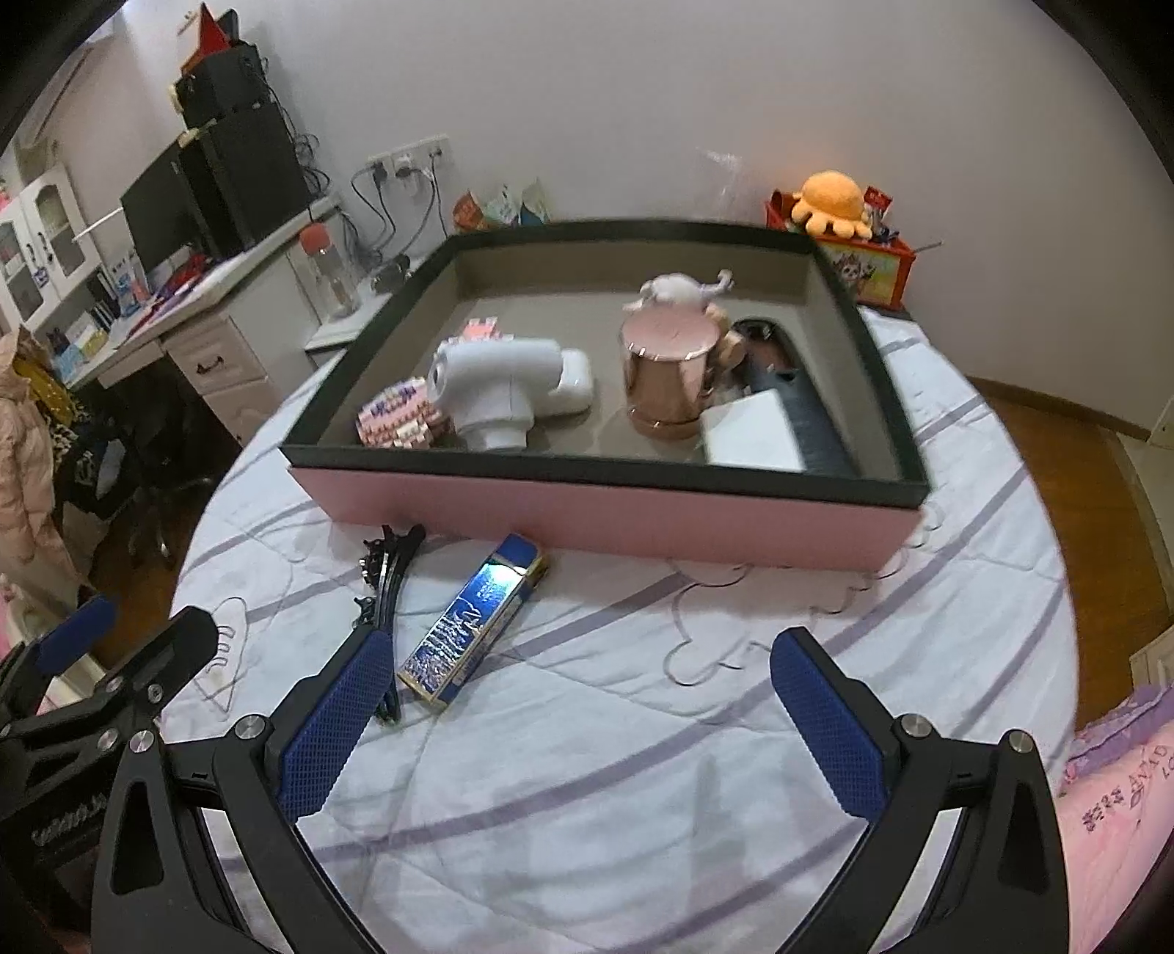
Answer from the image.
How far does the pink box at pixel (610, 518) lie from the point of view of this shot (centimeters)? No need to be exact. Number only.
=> 17
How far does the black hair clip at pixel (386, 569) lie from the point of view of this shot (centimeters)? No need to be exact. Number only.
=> 19
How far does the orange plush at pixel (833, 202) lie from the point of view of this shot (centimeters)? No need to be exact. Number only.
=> 69
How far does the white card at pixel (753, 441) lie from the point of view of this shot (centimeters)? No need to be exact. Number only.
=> 18
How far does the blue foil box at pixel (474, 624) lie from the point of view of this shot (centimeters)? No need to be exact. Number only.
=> 17
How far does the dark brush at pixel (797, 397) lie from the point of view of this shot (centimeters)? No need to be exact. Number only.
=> 21
